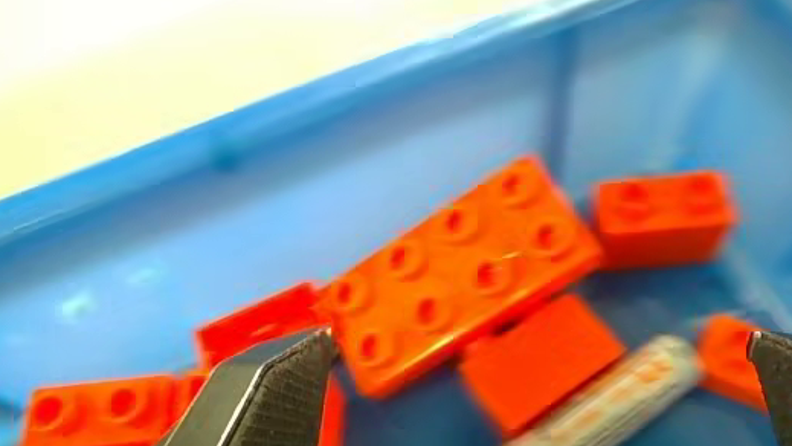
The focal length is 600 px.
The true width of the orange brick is 20 millimeters.
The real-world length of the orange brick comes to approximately 36 millimeters.
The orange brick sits 140 millimeters from the camera.
